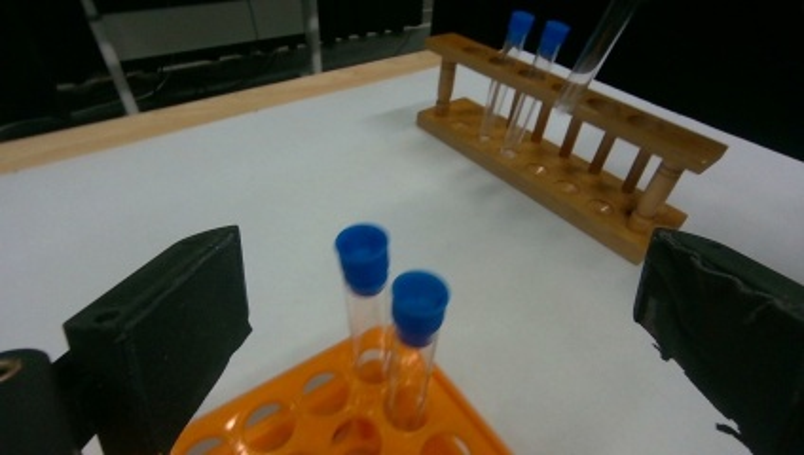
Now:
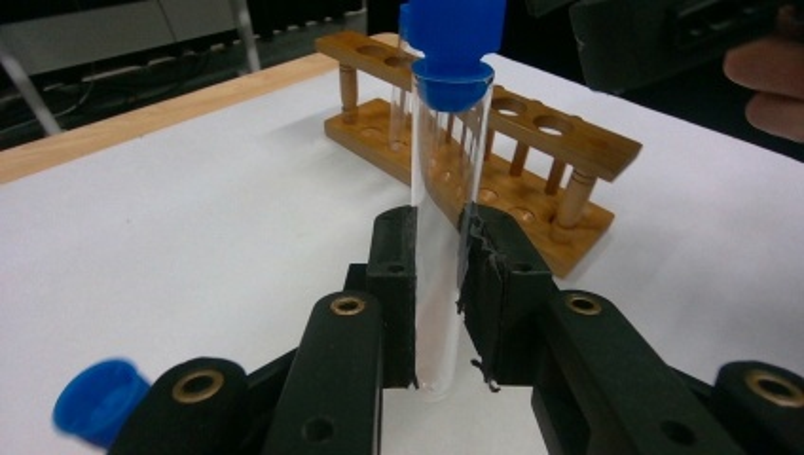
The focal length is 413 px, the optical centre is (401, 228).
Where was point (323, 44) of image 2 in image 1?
[431, 43]
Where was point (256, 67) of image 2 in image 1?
[319, 69]
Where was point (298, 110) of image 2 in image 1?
[390, 102]
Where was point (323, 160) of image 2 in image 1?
[415, 145]
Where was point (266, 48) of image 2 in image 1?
[327, 54]
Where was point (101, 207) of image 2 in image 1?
[229, 164]
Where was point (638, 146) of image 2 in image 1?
[723, 148]
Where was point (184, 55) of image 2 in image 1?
[252, 54]
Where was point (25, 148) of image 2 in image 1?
[156, 114]
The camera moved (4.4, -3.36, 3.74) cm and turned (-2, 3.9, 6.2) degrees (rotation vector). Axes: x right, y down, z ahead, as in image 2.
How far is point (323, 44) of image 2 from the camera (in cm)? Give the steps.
In image 1: (431, 43)
Lens distortion: small
With the camera's turn undone = (431, 43) rotated by (2, -3.9, -6.2) degrees = (382, 25)
Shift in x = 382 - 323 = 59 px
Pixels from centre = 382 - 401 = -19 px
Depth = (focal length · move right - pixels from centre · move ahead) / shift = (413 · 4.4 - (-19) · 3.74) / 59 = (1817.2 - (-71.06)) / 59 = 1888.26 / 59 = 32.0 cm
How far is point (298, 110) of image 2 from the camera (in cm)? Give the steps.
In image 1: (390, 102)
Lens distortion: small
With the camera's turn undone = (390, 102) rotated by (2, -3.9, -6.2) degrees = (347, 89)
Shift in x = 347 - 298 = 49 px
Pixels from centre = 347 - 401 = -54 px
Depth = (focal length · move right - pixels from centre · move ahead) / shift = (413 · 4.4 - (-54) · 3.74) / 49 = (1817.2 - (-201.96)) / 49 = 2019.16 / 49 = 41.2 cm
